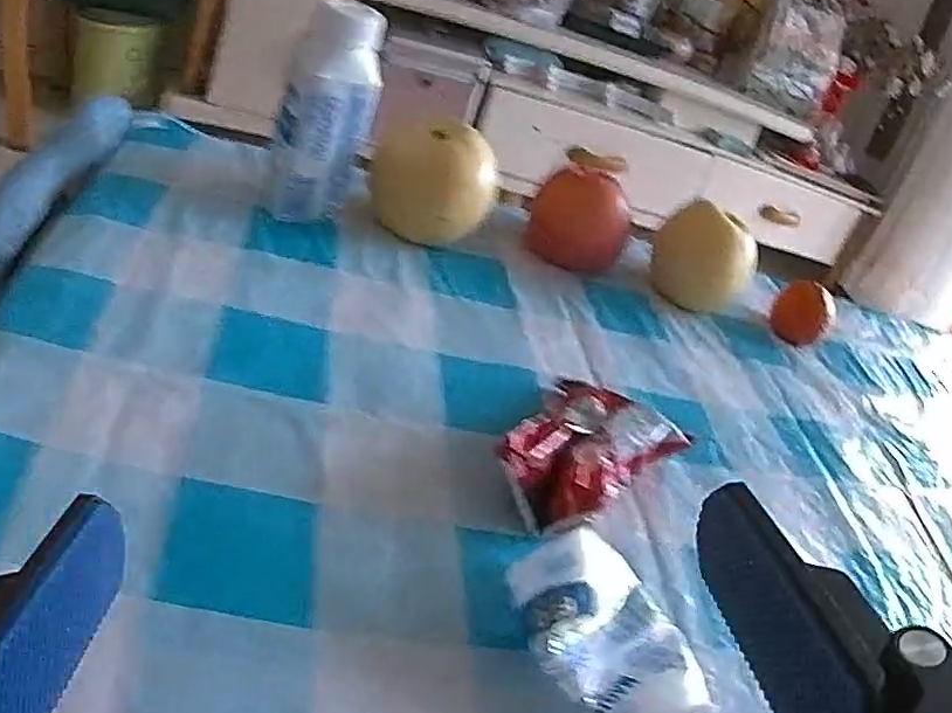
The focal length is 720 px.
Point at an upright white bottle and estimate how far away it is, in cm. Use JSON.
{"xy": [330, 113], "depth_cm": 40.7}
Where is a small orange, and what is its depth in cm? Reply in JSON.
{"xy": [804, 312], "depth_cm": 50.1}
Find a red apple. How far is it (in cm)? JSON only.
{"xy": [579, 219], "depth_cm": 47.4}
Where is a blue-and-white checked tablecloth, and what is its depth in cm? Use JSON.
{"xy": [304, 704], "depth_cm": 19.9}
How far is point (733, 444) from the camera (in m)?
0.381
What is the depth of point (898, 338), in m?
0.593
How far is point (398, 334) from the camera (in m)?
0.378
